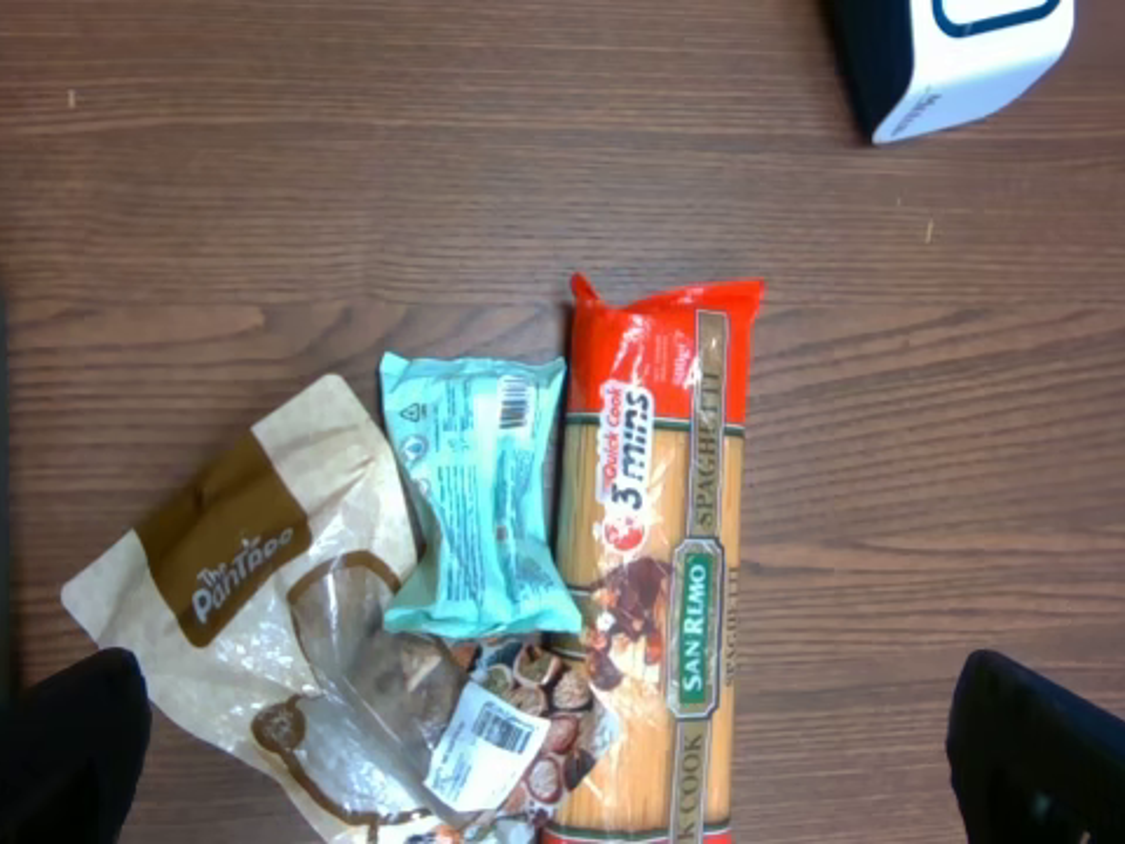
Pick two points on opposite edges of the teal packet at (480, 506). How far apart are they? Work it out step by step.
True span ≈ 12.3 cm
Edge pixels: (477, 360), (483, 637)
Apparent span = √((483 - 477)² + (637 - 360)²) = 277 px
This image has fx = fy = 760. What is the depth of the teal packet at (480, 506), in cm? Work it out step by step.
Distance from the camera = focal length × true span / apparent span = 760 × 12.3 / 277 = 33.7 cm
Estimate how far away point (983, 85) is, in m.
0.37
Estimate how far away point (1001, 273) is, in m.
0.41
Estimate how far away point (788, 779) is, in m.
0.37
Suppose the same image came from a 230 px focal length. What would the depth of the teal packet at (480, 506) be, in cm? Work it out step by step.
Distance from the camera = focal length × true span / apparent span = 230 × 12.3 / 277 = 10.2 cm
